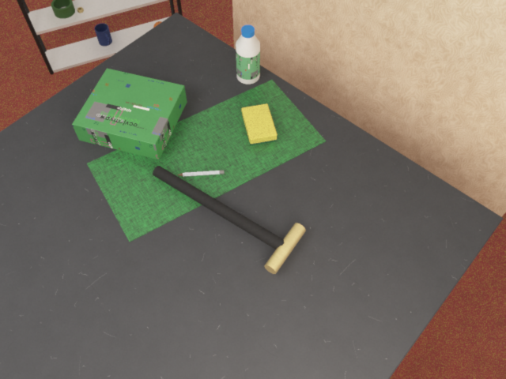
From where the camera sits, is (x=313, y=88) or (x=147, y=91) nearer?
(x=147, y=91)

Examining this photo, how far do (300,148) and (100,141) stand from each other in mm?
444

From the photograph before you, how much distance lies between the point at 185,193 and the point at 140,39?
51.2 cm

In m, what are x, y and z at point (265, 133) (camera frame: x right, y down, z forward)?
(0.027, -0.126, 1.140)

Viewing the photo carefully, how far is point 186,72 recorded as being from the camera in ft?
4.19

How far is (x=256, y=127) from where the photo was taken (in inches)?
45.22

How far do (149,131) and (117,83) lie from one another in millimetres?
167

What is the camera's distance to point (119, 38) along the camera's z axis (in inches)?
104.41

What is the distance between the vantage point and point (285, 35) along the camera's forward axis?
4.993 feet

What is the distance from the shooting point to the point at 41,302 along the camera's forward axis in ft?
3.13

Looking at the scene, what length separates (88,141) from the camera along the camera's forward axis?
1151 millimetres

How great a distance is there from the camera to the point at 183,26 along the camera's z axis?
1367mm

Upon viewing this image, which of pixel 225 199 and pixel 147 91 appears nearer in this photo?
pixel 225 199

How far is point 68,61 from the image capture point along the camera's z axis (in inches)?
100.82

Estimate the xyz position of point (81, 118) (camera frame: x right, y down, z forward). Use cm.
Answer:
(-37.6, -15.7, 111.9)

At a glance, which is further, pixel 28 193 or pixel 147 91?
pixel 147 91

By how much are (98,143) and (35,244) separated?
26.2 centimetres
